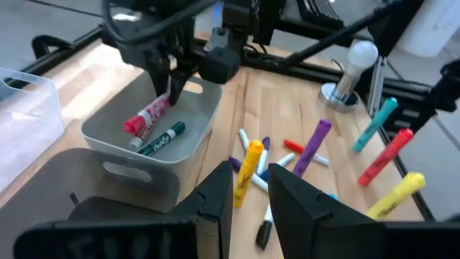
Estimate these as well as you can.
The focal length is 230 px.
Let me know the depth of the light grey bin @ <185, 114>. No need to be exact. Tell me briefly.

18 in.

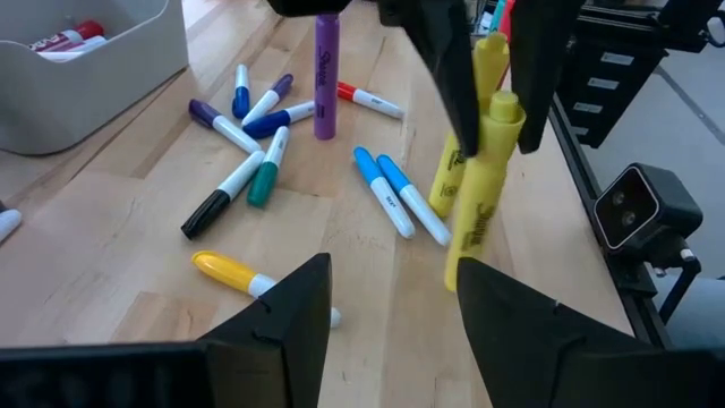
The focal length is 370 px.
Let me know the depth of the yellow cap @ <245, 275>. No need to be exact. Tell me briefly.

8 in.

